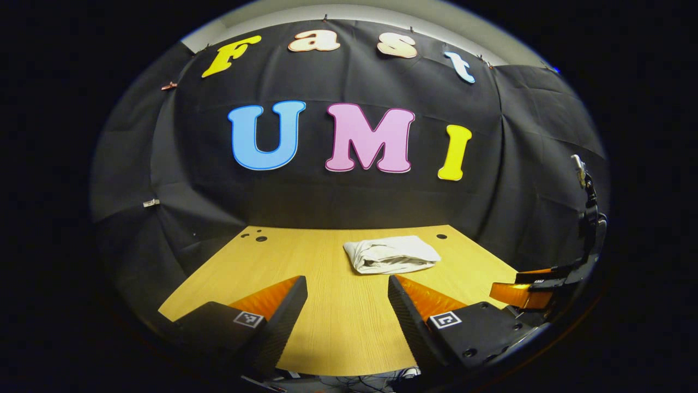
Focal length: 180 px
### Has the wooden table seen at column 328, row 306 got more than 60cm of space between it and the camera? Yes or no?
no

### If I drew a straight line from point column 295, row 202 to the wooden table seen at column 328, row 306, how long would it be?
49cm

### Point column 492, row 179 or point column 327, row 313, which one's closer?
point column 327, row 313

### Camera distance of point column 313, row 153?
62cm

### What's the range from the camera to point column 238, row 102?
49cm

### Between point column 492, row 179 and point column 261, row 160, what's the distance?
113cm

